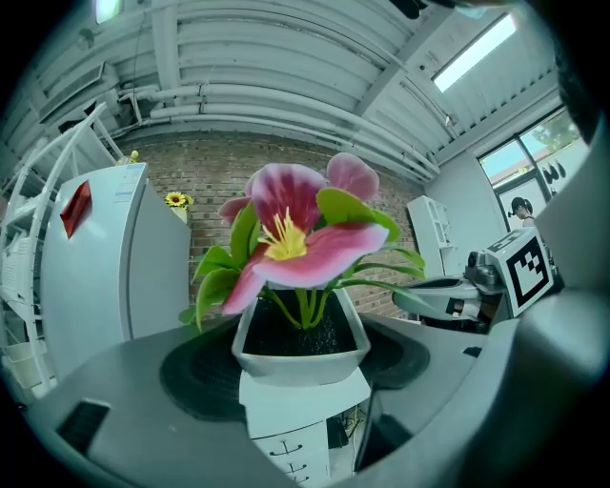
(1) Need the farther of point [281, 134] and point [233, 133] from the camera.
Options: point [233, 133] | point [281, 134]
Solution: point [281, 134]
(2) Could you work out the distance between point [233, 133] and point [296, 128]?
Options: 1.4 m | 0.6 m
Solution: 0.6 m
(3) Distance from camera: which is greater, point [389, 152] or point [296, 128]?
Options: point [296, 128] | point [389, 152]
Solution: point [389, 152]
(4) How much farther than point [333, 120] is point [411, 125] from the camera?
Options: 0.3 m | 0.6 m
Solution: 0.3 m
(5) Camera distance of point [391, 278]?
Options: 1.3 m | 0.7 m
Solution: 1.3 m
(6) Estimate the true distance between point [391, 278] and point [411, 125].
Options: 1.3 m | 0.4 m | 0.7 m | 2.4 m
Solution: 2.4 m
